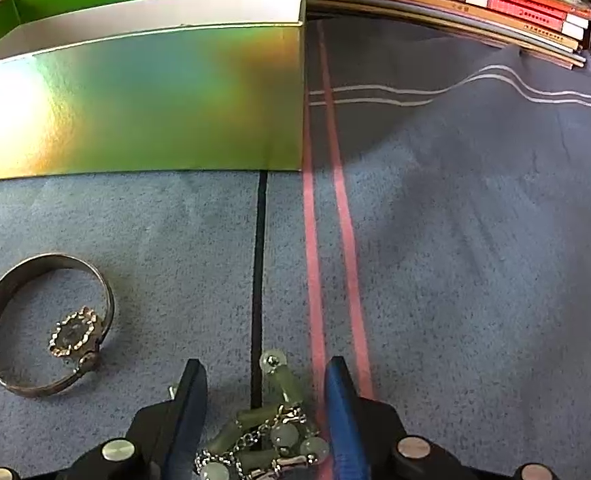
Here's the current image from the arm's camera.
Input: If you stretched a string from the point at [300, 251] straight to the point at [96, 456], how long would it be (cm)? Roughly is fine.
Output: 11 cm
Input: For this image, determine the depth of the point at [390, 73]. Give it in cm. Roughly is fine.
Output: 26 cm
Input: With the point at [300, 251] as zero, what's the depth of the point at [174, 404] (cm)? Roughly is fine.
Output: -7 cm
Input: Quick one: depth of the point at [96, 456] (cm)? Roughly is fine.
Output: 7 cm
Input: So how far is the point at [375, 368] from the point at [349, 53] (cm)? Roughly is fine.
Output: 23 cm
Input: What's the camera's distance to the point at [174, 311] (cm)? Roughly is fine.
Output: 15 cm
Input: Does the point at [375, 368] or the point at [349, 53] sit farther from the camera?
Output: the point at [349, 53]
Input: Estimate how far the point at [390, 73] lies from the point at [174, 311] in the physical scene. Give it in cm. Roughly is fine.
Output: 21 cm
